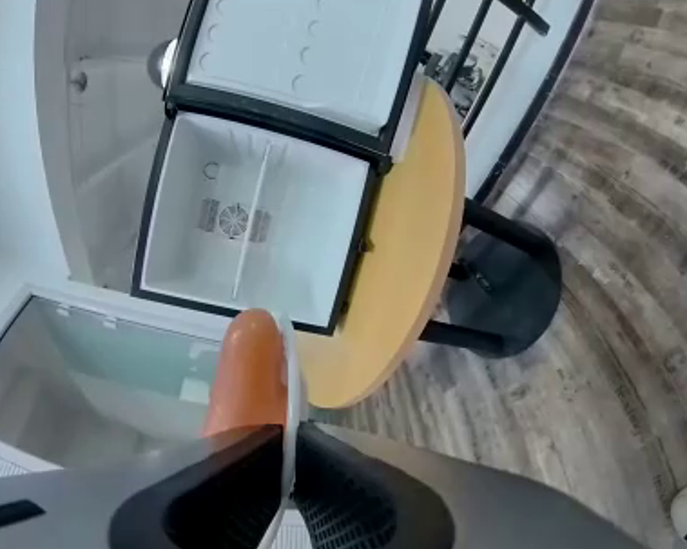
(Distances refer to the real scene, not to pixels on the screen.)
Please estimate how far point [107, 129] lies from point [109, 325]. A rough figure will do. Write numbers in words. Eight feet.
depth of point [156, 403]
A rough figure will do. Write numbers in words. Six feet.
Measure point [106, 298] to point [156, 403], straight line. A rough figure will do. Write numbers in words. Four feet.
Depth estimate for point [142, 96], please. A rough figure will do. Write numbers in words. Eight feet.
What's the distance to point [107, 129] from the camera position? A rough figure will do. Write numbers in words. Seven feet.
Depth of point [109, 325] from the viewer? A rough figure will do. Write numbers in words. Four feet.
what depth is point [106, 298] at
A rough figure will do. Write numbers in words. Four feet.
Estimate the distance between the camera and point [75, 375]. A rough figure will do. Write numbers in words. Five feet.
